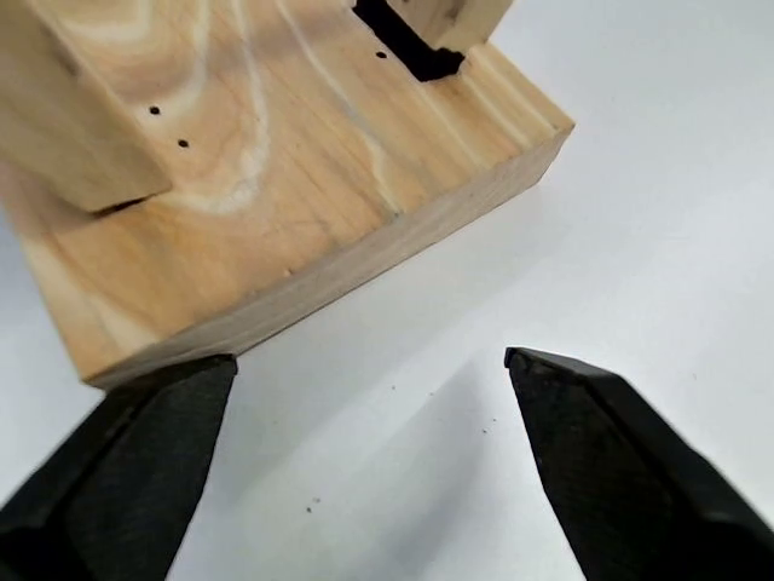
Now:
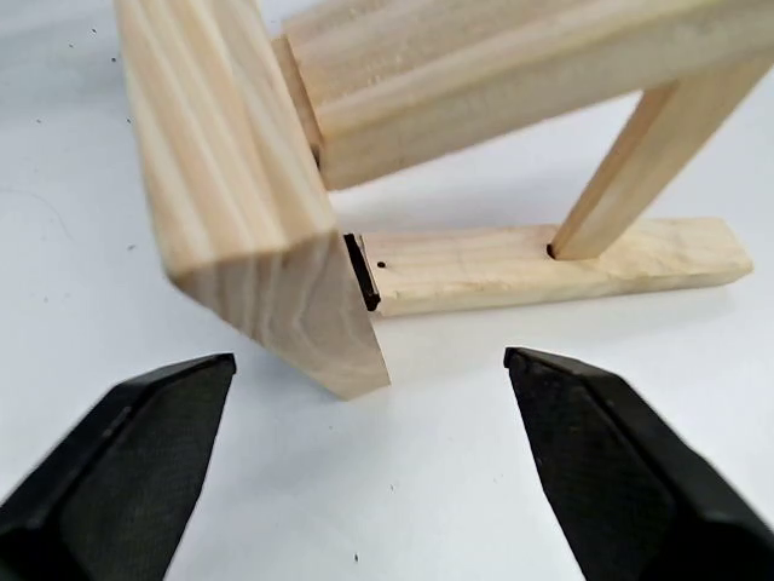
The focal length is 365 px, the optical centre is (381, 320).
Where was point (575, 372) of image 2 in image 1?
on the gripper
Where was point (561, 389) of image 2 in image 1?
on the gripper
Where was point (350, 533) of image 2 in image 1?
out of view
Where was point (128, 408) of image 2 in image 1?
on the gripper
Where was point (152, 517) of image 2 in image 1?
on the gripper
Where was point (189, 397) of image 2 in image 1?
on the gripper
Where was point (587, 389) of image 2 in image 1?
on the gripper
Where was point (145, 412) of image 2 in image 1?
on the gripper
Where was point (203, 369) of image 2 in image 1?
on the gripper
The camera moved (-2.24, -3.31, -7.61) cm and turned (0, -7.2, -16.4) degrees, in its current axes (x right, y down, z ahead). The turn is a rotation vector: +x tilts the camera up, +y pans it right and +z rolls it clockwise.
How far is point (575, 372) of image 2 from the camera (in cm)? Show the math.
In image 1: it moves with the camera, so can't triangulate
Depth ≈ 7.3 cm
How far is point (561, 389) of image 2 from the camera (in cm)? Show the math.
In image 1: it moves with the camera, so can't triangulate
Depth ≈ 7.5 cm
